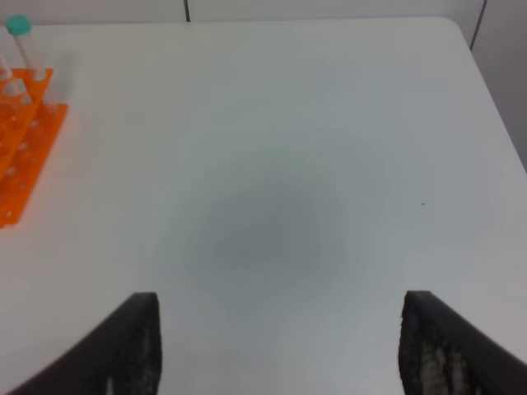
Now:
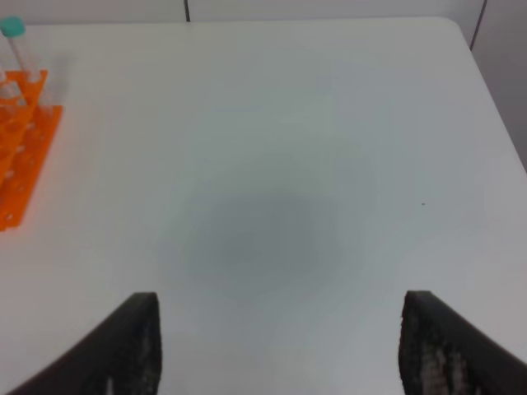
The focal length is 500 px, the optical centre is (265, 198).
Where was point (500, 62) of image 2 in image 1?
[500, 63]
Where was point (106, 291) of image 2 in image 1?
[109, 285]
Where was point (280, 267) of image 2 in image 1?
[279, 262]
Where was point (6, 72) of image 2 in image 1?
[12, 70]
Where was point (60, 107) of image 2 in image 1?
[65, 105]
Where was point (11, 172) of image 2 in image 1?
[13, 169]
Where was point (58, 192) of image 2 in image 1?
[62, 188]
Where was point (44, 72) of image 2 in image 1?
[50, 71]
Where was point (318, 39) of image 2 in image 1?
[319, 39]
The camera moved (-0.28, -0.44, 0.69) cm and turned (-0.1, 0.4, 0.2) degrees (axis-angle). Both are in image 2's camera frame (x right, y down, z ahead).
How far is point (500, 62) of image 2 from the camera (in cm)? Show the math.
In image 1: (500, 63)
Lens distortion: small
Without the rotation = (500, 63) rotated by (0.1, -0.4, -0.2) degrees = (495, 62)
Parallax in x = 495 - 500 = -5 px, too small to triangulate
Depth ≈ 72.1 cm
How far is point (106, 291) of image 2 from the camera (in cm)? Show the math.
In image 1: (109, 285)
Lens distortion: small
Without the rotation = (109, 285) rotated by (0.1, -0.4, -0.2) degrees = (106, 285)
Parallax in y = 285 - 291 = -6 px, too small to triangulate
Depth ≈ 40.6 cm
